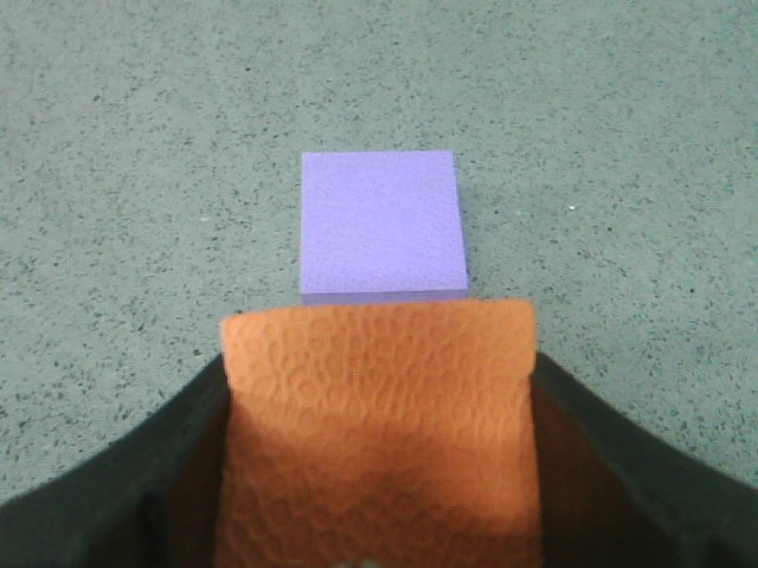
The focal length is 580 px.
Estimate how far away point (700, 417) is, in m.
0.248
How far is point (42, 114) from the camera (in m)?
0.309
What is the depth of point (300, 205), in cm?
29.0
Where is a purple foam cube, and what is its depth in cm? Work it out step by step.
Location: (383, 233)
Edges: (302, 229), (460, 225)
Apparent size = √((460 − 302)² + (229 − 225)²) = 158 px
Real size ≈ 6.0 cm
Depth = focal length × real size / apparent size = 580 × 6.0 / 158 = 22.0 cm
